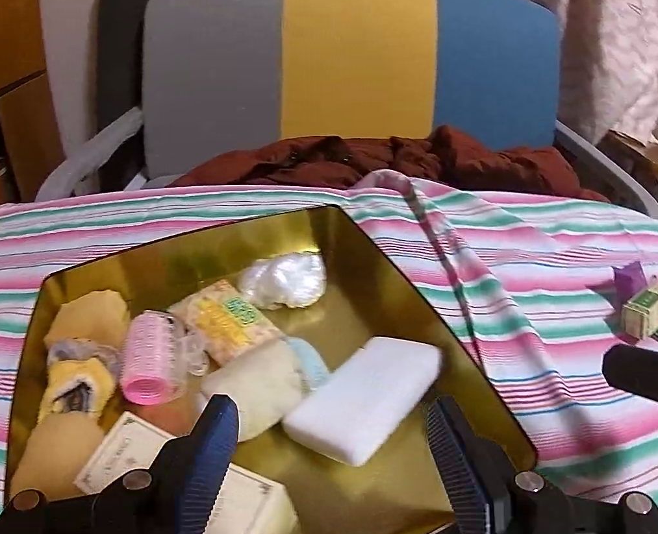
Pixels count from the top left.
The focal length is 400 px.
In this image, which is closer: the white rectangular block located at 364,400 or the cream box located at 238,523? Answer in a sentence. It's the cream box.
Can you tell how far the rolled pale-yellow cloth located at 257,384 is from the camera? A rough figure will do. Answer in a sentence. That's 21 centimetres.
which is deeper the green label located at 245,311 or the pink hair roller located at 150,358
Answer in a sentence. The green label, it's more distant.
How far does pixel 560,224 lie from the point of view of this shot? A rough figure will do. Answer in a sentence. That's 47 centimetres.
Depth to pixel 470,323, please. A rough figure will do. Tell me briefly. 31 centimetres.
